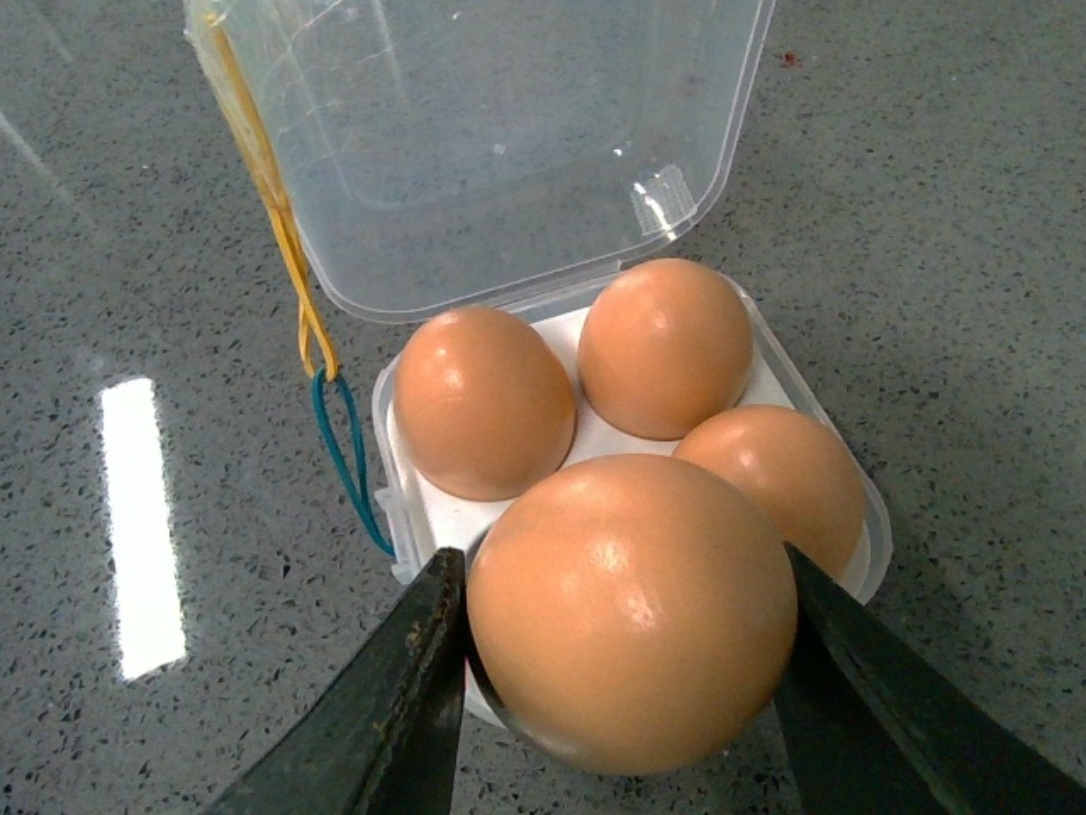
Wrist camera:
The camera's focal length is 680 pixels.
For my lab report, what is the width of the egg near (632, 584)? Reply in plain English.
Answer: The egg near (632, 584) measures 1.6 inches across.
